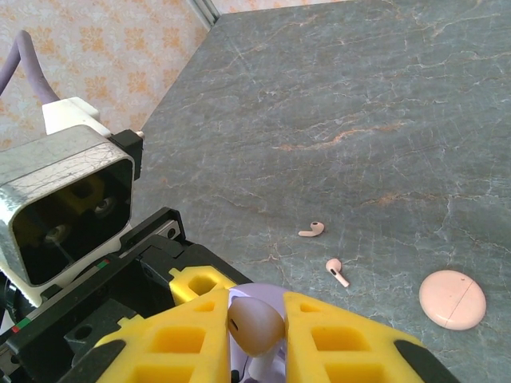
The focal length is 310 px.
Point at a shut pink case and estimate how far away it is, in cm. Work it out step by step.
Location: (453, 299)
Endpoints: (452, 270), (452, 329)
Size in pixels = 329 - 270 = 59 px
Physical size: about 4.9 cm
Distance = focal length * physical size / size in pixels = 310 * 4.9 / 59 = 25.7 cm
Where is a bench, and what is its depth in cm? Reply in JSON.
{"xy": [383, 96], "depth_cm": 42.0}
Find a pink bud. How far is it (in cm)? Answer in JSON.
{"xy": [318, 229], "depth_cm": 36.5}
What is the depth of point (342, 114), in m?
0.439
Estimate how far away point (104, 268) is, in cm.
13.6
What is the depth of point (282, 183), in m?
0.432
